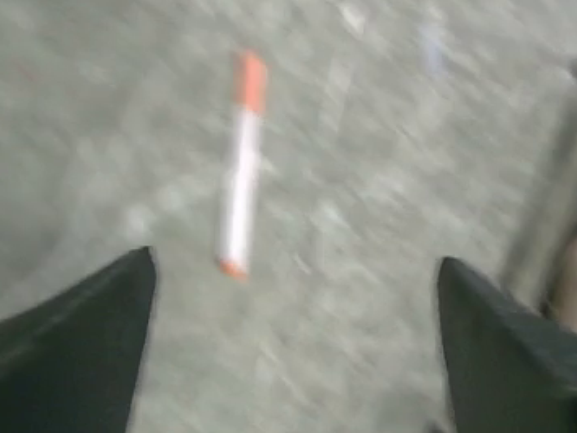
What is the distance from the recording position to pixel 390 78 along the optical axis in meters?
0.434

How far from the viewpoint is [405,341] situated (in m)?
0.504

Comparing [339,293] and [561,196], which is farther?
[561,196]

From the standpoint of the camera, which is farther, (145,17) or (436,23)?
(436,23)

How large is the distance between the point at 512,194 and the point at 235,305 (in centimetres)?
31.6

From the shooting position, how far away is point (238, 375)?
39.2 centimetres

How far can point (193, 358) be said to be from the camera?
1.201ft

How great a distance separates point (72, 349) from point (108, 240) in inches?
8.74

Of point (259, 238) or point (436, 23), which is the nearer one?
point (259, 238)

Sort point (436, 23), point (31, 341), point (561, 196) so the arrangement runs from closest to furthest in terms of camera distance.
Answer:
point (31, 341) < point (436, 23) < point (561, 196)

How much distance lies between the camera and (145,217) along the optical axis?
1.075 feet

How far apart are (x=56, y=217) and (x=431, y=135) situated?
28.6 centimetres

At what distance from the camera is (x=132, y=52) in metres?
0.305

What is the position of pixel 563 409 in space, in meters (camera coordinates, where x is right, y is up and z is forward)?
(0.030, -0.021, 0.069)

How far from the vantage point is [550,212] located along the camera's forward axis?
1.905 feet

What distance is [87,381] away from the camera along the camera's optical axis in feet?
0.354

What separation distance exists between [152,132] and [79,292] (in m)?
0.215

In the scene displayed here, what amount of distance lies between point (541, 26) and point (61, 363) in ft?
1.852

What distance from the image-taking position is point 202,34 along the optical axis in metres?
0.328

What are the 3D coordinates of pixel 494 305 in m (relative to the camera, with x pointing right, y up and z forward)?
(0.035, -0.015, 0.107)

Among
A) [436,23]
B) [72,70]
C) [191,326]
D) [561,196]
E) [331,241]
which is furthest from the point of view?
[561,196]

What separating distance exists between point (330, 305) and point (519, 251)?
25.0cm

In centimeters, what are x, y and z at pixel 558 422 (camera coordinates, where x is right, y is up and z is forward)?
(3.0, -2.3, 7.0)
